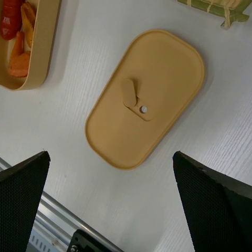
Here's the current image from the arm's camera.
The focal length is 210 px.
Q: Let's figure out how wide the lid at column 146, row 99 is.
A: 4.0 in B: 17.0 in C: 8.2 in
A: A
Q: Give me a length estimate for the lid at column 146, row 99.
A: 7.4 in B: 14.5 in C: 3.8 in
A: A
